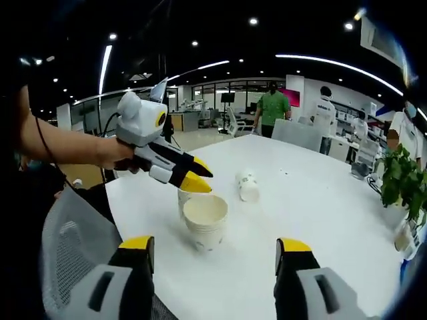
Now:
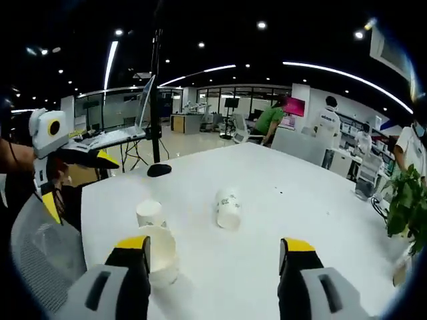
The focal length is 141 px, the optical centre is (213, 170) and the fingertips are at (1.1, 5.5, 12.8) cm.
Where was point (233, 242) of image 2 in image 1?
[256, 211]
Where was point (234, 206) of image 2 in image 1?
[253, 182]
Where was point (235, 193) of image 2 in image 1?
[252, 172]
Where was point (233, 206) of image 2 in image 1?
[252, 182]
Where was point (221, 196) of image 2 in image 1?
[241, 176]
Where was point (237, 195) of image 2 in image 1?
[253, 174]
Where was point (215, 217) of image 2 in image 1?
[238, 192]
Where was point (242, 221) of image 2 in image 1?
[260, 195]
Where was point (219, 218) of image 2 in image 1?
[242, 193]
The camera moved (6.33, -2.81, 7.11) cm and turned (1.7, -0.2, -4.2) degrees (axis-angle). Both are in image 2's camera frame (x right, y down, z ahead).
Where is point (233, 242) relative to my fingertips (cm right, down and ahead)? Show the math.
Same point in image 1: (256, 211)
Lens distortion: too large to triangulate
Depth by eye: about 27.5 cm
Right of the camera: about 4.2 cm
Down from the camera: about 15.6 cm
From the fingertips = (right, down, depth) - fingertips = (4.2, 15.6, 27.5) - (1.1, 5.5, 12.8) = (3.1, 10.1, 14.7) cm
Is that point where the fingertips would close? no
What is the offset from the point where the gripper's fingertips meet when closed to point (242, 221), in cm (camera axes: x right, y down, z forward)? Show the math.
Same point in image 1: (260, 195)
Lens distortion: too large to triangulate
Depth by eye: about 33.9 cm
Right of the camera: about 7.4 cm
Down from the camera: about 13.0 cm
From the fingertips = (right, down, depth) - fingertips = (7.4, 13.0, 33.9) - (1.1, 5.5, 12.8) = (6.3, 7.5, 21.1) cm
Is that point where the fingertips would close? no
